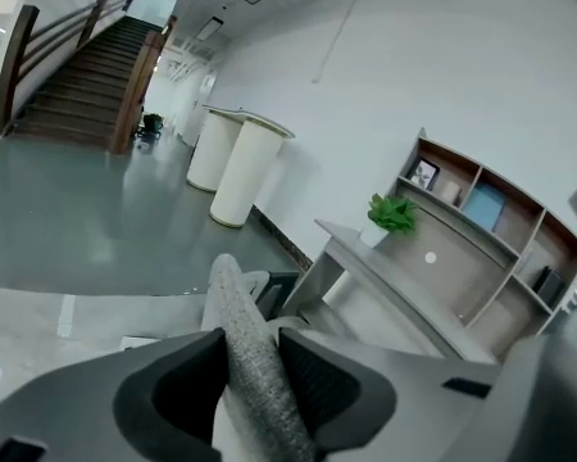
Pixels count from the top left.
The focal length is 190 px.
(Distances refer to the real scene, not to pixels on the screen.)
distance from the spot at pixel 275,123 to the spot at pixel 203,268 is roughly 0.907 meters
Looking through the camera, the spot at pixel 212,236 is about 1.104 meters away.
The spot at pixel 203,268 sits 0.822 meters from the camera.
